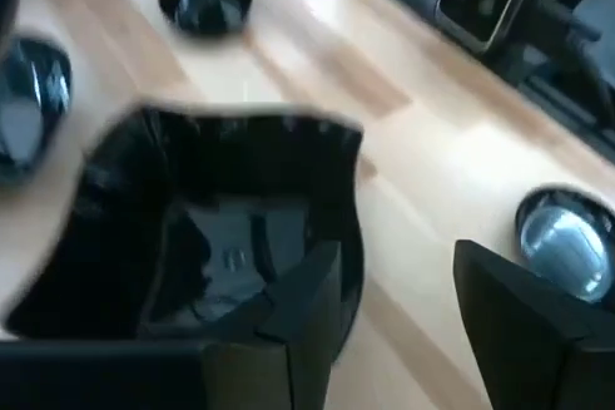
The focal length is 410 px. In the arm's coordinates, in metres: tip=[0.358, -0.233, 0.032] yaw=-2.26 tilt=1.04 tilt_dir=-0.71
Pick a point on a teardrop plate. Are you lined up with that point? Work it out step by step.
Teardrop plate: pixel (581, 243)
Spot straight below the gripper: (389, 319)
Gap right in the image ≈ 0.074 m
Gap up in the image ≈ 0.027 m
Image right, in the arm's axes = (cos(yaw), sin(yaw)) = (cos(-2.26), sin(-2.26)) = (-0.636, -0.772)
Image up, in the arm's axes = (-sin(yaw), cos(yaw)) = (0.772, -0.636)
Move = gap right * image right + gap up * image up = 0.074 * (-0.636, -0.772) + 0.027 * (0.772, -0.636) = (-0.026, -0.074) m
New position = tip + move = (0.358, -0.233) + (-0.026, -0.074) = (0.332, -0.307) m
Distance to move = sqrt((-0.026)^2 + (-0.074)^2) = 0.078 m
Lined up (within 0.02 m)? 0.078 >= 0.02, so no
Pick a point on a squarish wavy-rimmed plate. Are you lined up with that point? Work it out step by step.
Squarish wavy-rimmed plate: pixel (198, 237)
Spot straight below the gripper: (389, 319)
Gap right in the image ≈ -0.070 m
Gap up in the image ≈ 0.027 m
Image right, in the arm's axes = (cos(yaw), sin(yaw)) = (cos(-2.26), sin(-2.26)) = (-0.636, -0.772)
Image up, in the arm's axes = (-sin(yaw), cos(yaw)) = (0.772, -0.636)
Move = gap right * image right + gap up * image up = -0.070 * (-0.636, -0.772) + 0.027 * (0.772, -0.636) = (0.065, 0.037) m
New position = tip + move = (0.358, -0.233) + (0.065, 0.037) = (0.423, -0.196) m
Distance to move = sqrt(0.065^2 + 0.037^2) = 0.075 m
Lined up (within 0.02 m)? 0.075 >= 0.02, so no
